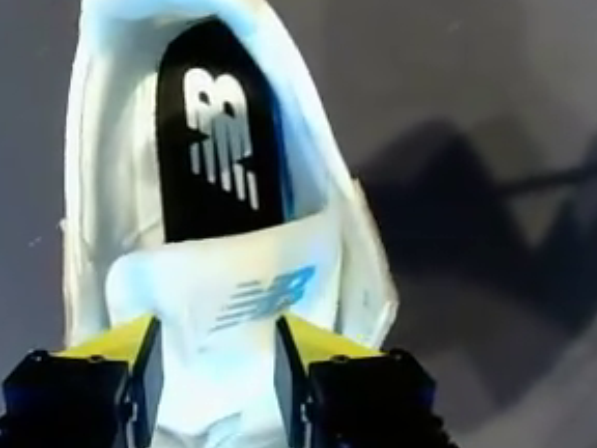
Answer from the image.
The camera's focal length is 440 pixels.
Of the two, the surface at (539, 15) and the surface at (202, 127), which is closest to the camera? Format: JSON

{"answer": "surface at (202, 127)"}

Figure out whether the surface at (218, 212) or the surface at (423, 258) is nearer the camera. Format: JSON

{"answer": "surface at (218, 212)"}

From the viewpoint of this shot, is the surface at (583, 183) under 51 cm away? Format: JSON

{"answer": true}

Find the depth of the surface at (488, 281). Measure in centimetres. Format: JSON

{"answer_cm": 23.4}

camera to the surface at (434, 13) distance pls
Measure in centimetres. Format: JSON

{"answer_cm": 22.0}

